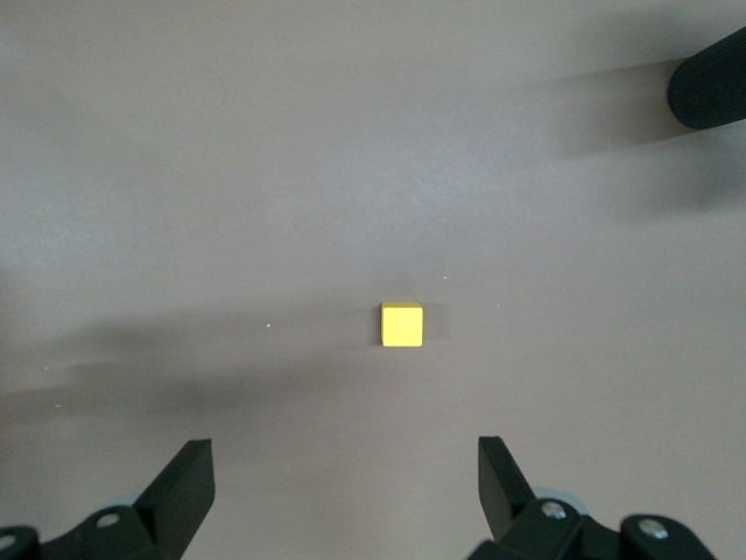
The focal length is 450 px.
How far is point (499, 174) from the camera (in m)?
0.588
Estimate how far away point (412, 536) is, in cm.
64.6
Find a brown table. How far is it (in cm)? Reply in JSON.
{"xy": [175, 175], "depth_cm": 58.4}
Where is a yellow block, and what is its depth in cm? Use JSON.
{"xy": [401, 322], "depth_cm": 57.2}
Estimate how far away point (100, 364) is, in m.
0.611
